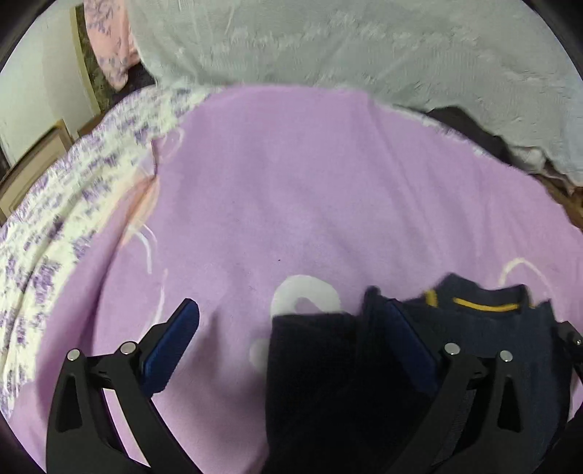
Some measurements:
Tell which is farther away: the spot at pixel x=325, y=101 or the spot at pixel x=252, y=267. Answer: The spot at pixel x=325, y=101.
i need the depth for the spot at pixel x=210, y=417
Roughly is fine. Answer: 10 cm.
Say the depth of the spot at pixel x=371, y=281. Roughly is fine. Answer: 15 cm.
